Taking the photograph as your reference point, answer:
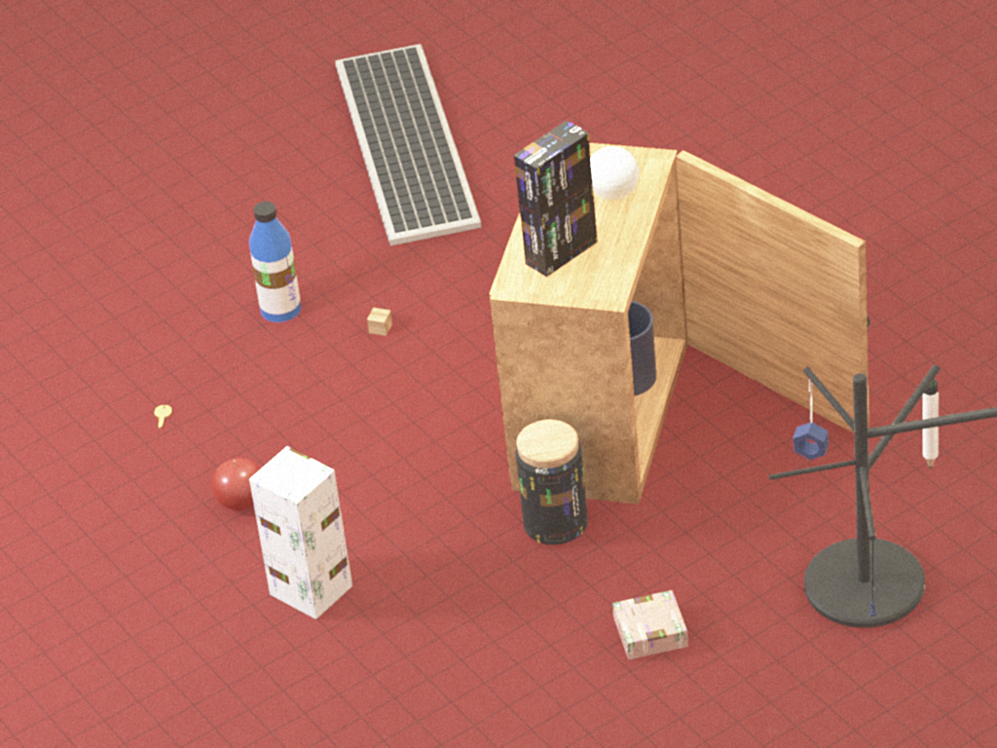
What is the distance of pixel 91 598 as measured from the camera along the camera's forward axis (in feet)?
14.904

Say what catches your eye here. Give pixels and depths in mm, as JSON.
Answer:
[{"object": "jar", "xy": [551, 482], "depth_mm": 4464}, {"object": "ball", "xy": [613, 173], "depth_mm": 4486}]

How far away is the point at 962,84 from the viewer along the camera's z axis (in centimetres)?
517.9

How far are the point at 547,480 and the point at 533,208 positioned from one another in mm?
346

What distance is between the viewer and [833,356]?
15.050 ft

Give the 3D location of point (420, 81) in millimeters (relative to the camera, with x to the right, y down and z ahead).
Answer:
(-115, -429, 5264)

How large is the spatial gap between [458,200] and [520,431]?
0.598 meters

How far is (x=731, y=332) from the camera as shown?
4.718 meters

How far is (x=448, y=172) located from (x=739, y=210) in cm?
66.3

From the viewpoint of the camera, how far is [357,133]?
519.0 centimetres

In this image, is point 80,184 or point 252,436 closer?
point 252,436

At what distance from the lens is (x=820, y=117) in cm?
514.9

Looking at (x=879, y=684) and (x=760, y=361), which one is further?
(x=760, y=361)

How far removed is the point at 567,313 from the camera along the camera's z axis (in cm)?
439.5

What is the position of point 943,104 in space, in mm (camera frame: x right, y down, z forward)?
(639, -386, 5147)

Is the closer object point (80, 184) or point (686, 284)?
point (686, 284)

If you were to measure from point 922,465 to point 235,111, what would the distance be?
125.5cm

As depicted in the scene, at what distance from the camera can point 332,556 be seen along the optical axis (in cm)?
445.7
